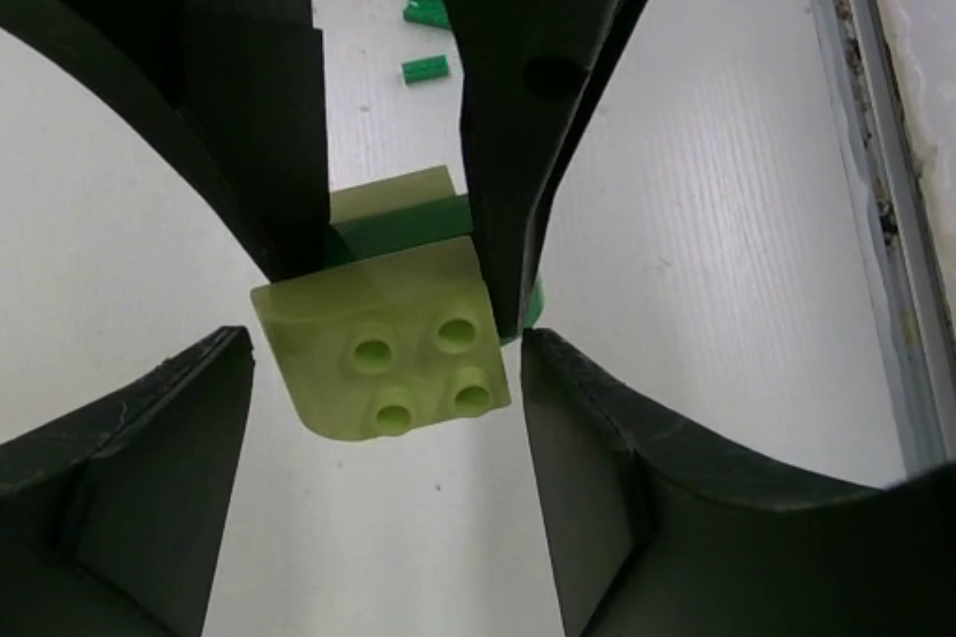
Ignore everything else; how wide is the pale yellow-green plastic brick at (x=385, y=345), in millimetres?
43 millimetres

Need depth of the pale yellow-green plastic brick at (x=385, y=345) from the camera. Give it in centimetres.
14.2 centimetres

